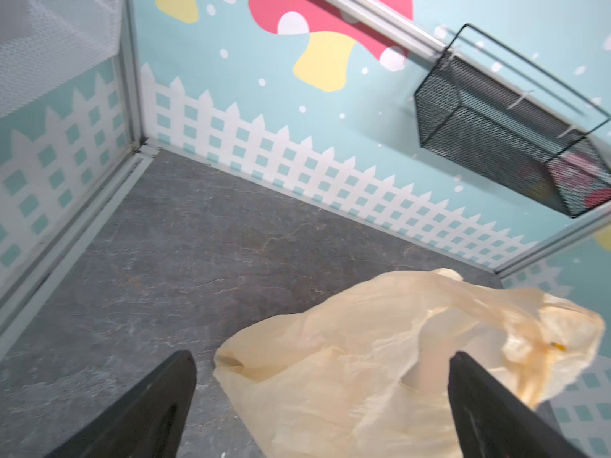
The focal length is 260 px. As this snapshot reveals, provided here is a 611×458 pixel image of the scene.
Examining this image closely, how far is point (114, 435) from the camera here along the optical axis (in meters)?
0.065

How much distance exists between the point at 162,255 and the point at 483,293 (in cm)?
50.8

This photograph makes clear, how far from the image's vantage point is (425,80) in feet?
1.541

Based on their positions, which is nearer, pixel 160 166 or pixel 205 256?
pixel 205 256

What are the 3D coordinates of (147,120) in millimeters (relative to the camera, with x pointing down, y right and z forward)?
(-244, -375, 618)

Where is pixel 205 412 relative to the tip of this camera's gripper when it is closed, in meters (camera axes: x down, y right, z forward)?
(0.206, -0.153, 0.297)

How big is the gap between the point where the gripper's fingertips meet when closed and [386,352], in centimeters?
14.6

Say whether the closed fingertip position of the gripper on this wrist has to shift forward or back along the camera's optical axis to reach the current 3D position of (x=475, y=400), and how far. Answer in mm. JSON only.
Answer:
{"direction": "back", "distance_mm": 19}

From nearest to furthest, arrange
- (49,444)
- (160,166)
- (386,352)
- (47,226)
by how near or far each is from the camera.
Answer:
(386,352) < (49,444) < (47,226) < (160,166)

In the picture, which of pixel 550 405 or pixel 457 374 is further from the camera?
pixel 550 405

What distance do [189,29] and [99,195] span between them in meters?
0.354

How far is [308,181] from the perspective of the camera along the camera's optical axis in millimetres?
697

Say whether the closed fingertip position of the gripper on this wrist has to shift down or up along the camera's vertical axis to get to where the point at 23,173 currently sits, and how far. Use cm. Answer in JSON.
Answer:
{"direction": "up", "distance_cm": 12.7}

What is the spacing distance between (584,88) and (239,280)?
0.752 meters

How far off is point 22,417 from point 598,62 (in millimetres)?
1005

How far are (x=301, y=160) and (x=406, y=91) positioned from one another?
279mm

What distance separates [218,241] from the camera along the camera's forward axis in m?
0.553

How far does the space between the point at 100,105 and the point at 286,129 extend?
36.7 cm

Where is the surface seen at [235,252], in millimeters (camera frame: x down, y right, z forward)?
(45, -149, 555)

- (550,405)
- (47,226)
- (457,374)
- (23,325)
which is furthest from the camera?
(550,405)

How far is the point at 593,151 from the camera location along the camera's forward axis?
508 mm

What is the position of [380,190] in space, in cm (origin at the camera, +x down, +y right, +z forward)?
(-10.1, 20.9, 69.9)

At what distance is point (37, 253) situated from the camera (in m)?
0.445

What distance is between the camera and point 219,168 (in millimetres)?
671

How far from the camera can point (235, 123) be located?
0.603 m

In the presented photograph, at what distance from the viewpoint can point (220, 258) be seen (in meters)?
0.534
